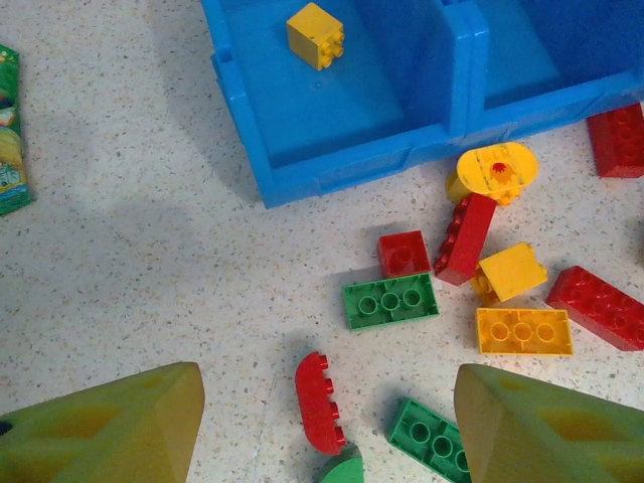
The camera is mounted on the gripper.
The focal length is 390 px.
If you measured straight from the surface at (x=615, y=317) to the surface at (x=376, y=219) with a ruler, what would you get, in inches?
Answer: around 7.1 in
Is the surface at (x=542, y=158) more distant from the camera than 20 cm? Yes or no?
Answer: yes
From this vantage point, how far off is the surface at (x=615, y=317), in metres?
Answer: around 0.269 m
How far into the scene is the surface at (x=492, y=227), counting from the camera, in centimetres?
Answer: around 31.6 cm
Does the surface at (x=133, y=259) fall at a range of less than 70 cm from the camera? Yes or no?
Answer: yes
